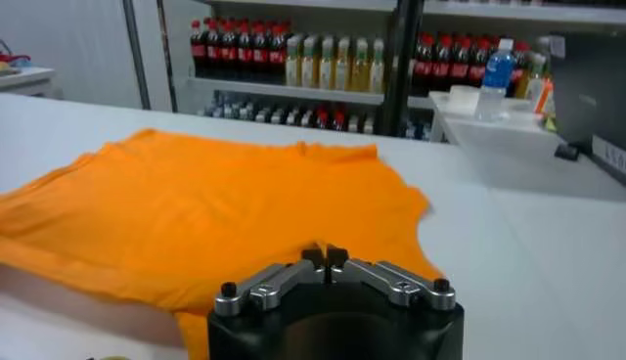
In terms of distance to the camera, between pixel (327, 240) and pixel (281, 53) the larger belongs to pixel (281, 53).
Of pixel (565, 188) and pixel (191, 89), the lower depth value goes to pixel (565, 188).
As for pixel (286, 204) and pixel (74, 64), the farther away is pixel (74, 64).
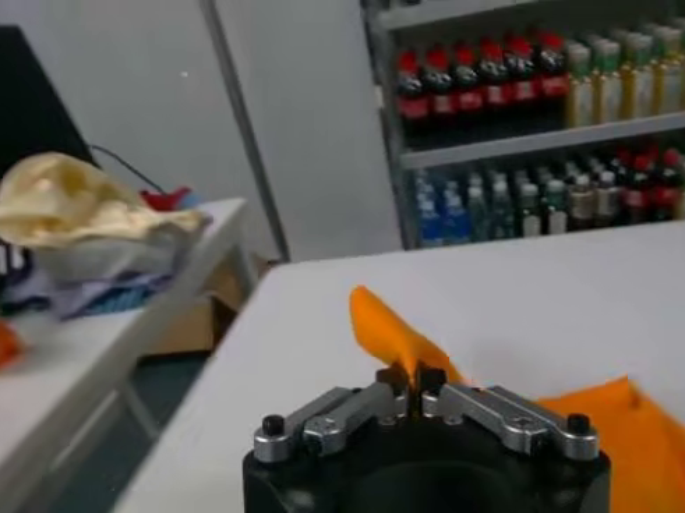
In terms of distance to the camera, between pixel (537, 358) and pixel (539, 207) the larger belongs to pixel (539, 207).
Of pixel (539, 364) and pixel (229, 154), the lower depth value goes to pixel (539, 364).
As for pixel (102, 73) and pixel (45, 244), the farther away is pixel (102, 73).
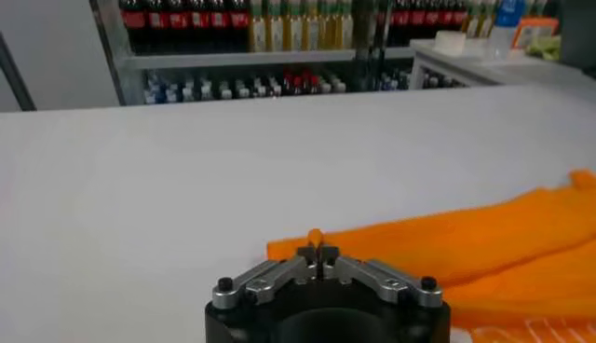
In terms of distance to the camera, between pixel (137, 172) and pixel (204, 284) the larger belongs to pixel (137, 172).
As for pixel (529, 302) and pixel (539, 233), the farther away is pixel (539, 233).
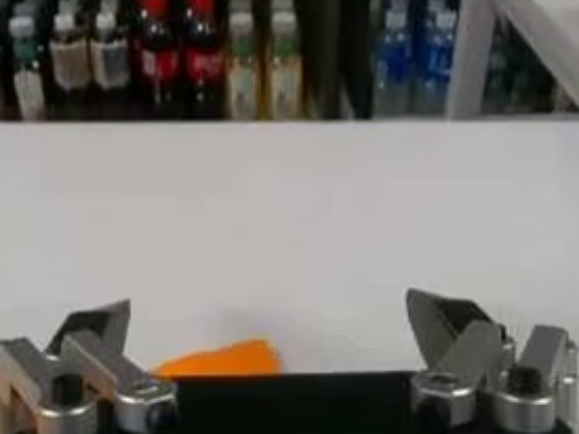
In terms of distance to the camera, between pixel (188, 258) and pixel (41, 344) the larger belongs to pixel (188, 258).
